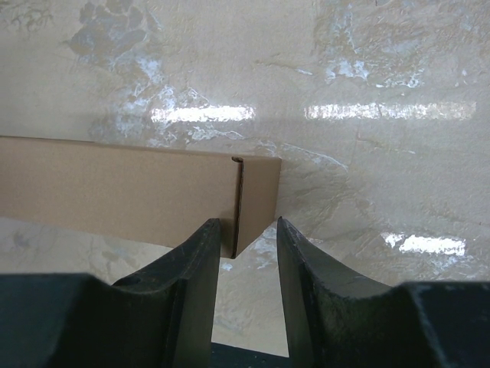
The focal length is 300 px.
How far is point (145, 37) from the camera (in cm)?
25.5
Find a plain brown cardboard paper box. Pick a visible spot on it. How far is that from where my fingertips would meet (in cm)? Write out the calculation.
Where the fingertips would meet: pixel (248, 225), depth ≈ 14.9 cm
Plain brown cardboard paper box: pixel (133, 193), depth ≈ 16.1 cm
Forward = object depth - fingertip depth = 16.1 - 14.9 = 1.2 cm
Right of the fingertips ≈ -6.2 cm
Down from the fingertips ≈ -1.5 cm
Total distance = √(forward² + right² + down²) = √(1.2² + (-6.2)² + (-1.5)²) = 6.5 cm
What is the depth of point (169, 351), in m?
0.064
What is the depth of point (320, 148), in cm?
22.2
